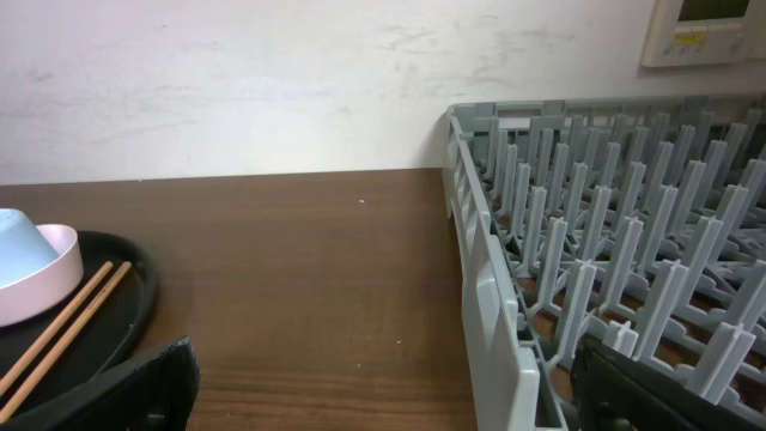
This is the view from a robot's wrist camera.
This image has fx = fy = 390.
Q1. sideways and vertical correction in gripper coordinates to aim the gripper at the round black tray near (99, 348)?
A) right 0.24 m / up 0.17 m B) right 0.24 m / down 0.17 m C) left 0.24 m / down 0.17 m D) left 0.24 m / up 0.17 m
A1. C

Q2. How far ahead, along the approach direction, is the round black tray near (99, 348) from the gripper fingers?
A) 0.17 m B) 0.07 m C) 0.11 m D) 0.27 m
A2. A

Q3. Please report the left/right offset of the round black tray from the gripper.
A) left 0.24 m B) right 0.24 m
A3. A

